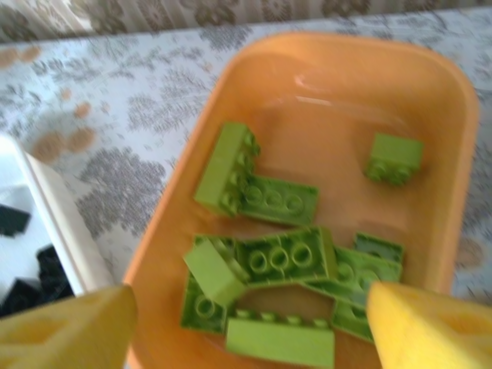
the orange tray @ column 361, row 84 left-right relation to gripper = right
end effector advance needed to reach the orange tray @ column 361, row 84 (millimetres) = 171
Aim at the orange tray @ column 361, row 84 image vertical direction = up
